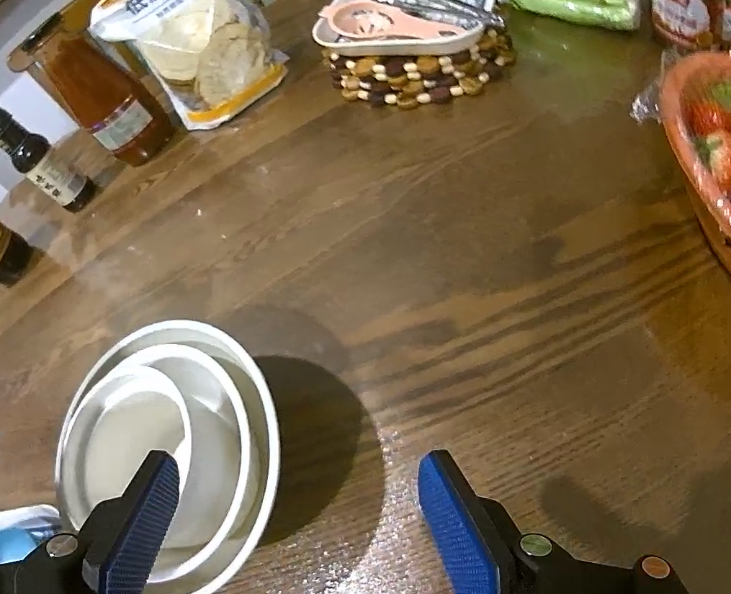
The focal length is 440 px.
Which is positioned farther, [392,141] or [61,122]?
[61,122]

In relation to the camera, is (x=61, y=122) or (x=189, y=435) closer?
(x=189, y=435)

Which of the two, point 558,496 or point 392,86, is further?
point 392,86

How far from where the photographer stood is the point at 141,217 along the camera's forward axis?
14.20 inches

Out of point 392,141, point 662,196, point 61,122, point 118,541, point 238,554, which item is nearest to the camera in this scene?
point 118,541

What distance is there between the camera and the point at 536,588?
2.50 inches

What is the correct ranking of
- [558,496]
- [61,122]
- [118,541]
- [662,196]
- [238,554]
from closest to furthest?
[118,541], [238,554], [558,496], [662,196], [61,122]

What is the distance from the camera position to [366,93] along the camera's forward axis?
0.332m

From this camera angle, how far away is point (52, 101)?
1.090 metres

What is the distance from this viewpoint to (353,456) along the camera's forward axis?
0.689ft

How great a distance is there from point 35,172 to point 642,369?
523mm

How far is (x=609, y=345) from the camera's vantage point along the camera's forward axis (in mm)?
199

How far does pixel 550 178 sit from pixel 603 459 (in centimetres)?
16.5

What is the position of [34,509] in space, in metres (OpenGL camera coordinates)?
(-0.220, -0.141, -0.212)

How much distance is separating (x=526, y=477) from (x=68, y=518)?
22.2 centimetres

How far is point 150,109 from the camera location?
1.222ft

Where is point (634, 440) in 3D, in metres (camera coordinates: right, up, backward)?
(0.130, -0.062, -0.174)

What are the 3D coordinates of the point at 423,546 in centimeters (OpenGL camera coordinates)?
(3.0, -11.3, -18.0)

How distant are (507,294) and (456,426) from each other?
0.075m

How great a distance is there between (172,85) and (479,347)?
0.335 metres

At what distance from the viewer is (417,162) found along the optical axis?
0.290 m

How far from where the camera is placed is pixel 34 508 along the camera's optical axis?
212 mm

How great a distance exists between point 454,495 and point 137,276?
31.2 centimetres
